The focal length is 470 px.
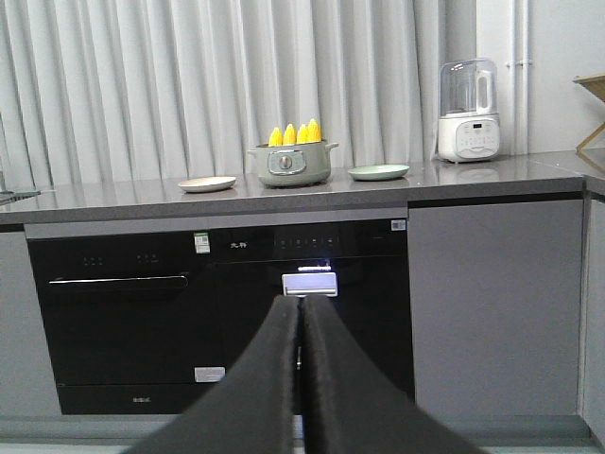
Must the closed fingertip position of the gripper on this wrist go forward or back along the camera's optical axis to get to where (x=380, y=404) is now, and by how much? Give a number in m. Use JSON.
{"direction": "back", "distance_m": 0.048}

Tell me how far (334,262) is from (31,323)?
101.2 centimetres

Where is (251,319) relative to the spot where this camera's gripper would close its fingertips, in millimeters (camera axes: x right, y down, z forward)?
(-158, 304, 1343)

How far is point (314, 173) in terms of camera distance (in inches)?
57.56

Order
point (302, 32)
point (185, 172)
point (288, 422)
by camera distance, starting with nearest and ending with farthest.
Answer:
point (288, 422)
point (302, 32)
point (185, 172)

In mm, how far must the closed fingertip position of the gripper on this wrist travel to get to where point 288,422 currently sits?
54

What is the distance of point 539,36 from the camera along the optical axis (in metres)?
1.77

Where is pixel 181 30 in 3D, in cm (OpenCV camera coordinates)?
(-49.2, -73.3, 191.6)

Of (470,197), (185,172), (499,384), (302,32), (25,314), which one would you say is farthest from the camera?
(185,172)

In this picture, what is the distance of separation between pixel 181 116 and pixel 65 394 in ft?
3.74

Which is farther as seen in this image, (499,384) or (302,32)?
(302,32)

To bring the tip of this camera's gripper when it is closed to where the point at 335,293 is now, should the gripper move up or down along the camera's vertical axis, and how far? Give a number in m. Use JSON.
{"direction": "down", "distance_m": 0.216}

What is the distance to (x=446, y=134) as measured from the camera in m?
1.73

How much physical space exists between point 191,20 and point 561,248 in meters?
1.58

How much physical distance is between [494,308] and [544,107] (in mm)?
900

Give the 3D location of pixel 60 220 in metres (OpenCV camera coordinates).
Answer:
(-0.747, 0.028, 1.460)

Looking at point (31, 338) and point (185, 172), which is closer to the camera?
point (31, 338)

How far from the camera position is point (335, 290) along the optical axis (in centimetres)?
141.3

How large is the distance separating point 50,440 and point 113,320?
544 millimetres

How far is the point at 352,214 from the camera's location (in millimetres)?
1354

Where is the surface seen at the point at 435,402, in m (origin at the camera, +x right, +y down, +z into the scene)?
(0.406, 0.585, 1.456)

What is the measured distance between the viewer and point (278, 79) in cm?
188.1

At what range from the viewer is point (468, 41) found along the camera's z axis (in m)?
1.84

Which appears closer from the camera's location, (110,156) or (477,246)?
(477,246)

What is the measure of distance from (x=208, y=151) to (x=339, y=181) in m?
0.73

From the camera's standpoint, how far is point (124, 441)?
162.3 cm

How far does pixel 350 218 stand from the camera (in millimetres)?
1357
